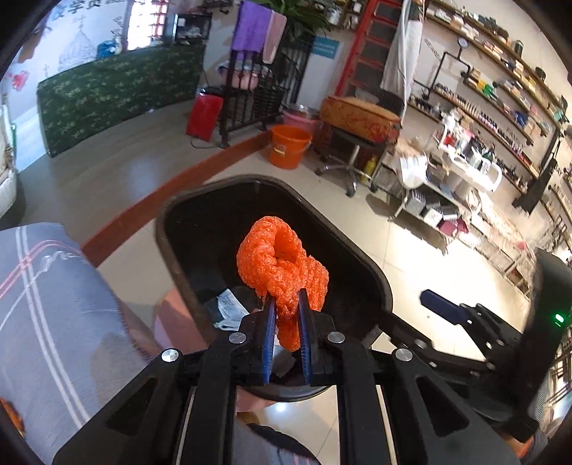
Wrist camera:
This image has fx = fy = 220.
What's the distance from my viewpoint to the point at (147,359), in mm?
About 113 millimeters
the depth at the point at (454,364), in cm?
About 8.9 centimeters
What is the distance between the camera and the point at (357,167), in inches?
About 67.6 inches
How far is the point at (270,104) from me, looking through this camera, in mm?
About 1618 millimeters
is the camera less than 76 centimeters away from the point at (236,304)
Yes
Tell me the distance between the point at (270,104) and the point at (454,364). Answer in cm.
About 198.7 centimeters
